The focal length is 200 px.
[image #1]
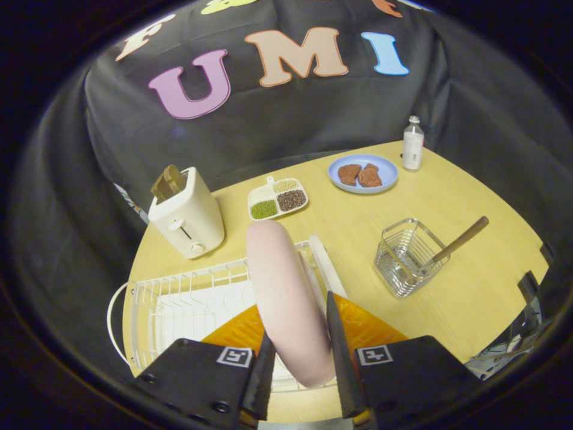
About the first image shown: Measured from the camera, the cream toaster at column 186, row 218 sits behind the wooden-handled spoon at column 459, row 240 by 19.4 cm.
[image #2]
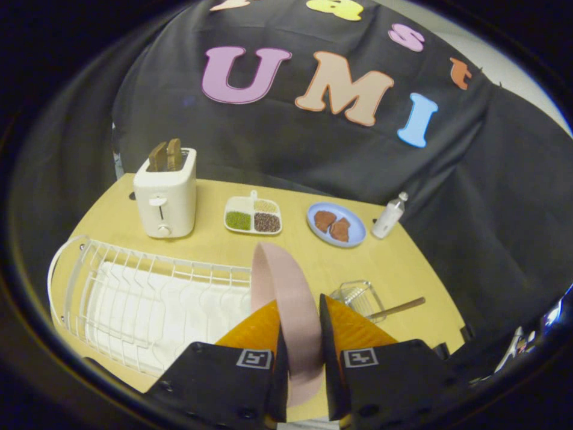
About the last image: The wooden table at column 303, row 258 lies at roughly 48.2 cm from the camera.
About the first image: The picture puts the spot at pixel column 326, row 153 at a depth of 80.2 cm.
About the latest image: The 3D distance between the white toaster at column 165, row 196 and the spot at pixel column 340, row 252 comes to 46.8 cm.
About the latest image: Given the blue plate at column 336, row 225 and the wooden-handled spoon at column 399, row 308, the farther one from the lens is the blue plate.
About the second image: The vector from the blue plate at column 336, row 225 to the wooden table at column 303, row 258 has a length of 19.4 cm.
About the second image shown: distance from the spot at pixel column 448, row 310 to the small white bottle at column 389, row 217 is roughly 41.5 cm
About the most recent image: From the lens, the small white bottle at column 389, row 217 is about 58.6 cm away.
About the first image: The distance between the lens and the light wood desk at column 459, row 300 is 20.8 cm.
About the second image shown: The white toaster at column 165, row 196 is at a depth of 33.7 cm.
